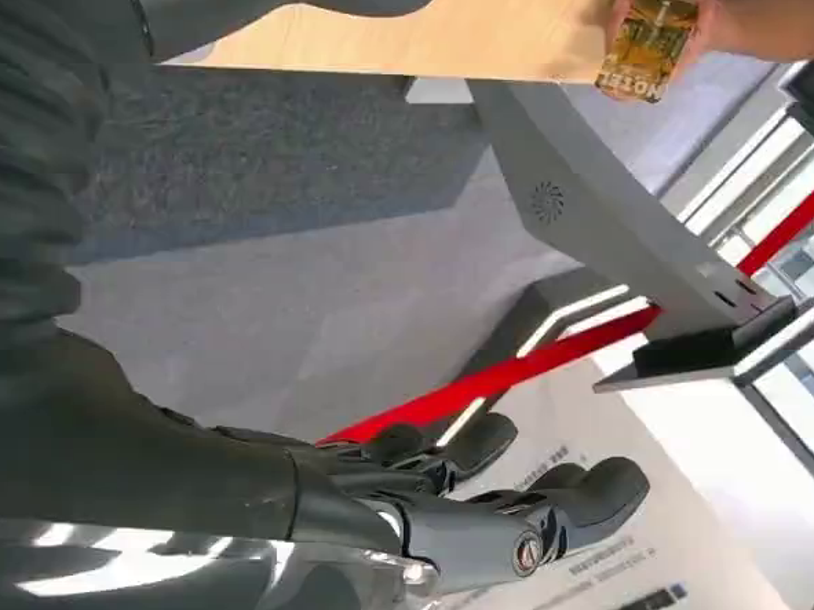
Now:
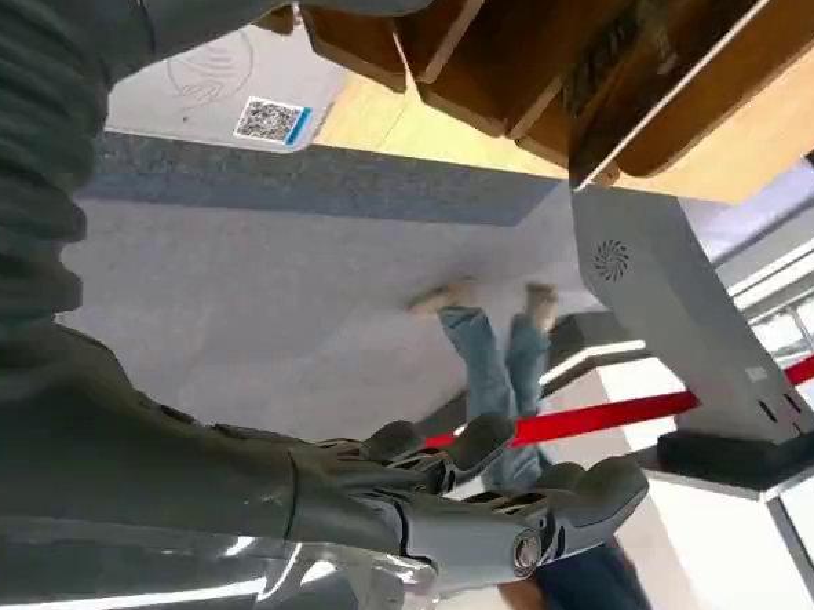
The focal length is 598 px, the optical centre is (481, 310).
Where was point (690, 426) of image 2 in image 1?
[660, 334]
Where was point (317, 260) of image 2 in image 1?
[270, 285]
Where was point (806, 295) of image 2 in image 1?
[746, 213]
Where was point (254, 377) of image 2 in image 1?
[239, 422]
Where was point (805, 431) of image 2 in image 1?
[763, 308]
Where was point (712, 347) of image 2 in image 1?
[660, 255]
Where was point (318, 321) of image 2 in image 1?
[288, 348]
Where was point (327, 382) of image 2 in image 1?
[312, 409]
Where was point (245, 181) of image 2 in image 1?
[178, 219]
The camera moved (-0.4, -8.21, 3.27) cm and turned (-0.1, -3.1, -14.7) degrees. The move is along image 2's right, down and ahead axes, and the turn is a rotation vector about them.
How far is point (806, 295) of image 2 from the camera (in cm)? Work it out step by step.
Same point in image 1: (746, 213)
Lens distortion: small
Without the rotation = (746, 213) rotated by (0.1, 3.1, 14.7) degrees = (802, 286)
Parallax in y = 286 - 295 = -9 px, too small to triangulate
Depth by eye: about 438.8 cm
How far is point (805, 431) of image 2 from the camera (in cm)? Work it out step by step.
Same point in image 1: (763, 308)
Lens distortion: small
Without the rotation = (763, 308) rotated by (0.1, 3.1, 14.7) degrees = (794, 385)
Parallax in y = 385 - 431 = -46 px
Pixels from centre = 385 - 310 = 75 px
Depth = (focal length * move down - pixels from centre * move ahead) / parallax = (598 * (-8.21) - 75 * 3.27) / (-46) = (-4909.58 - 245.25) / (-46) = -5154.83 / (-46) = 112.1 cm
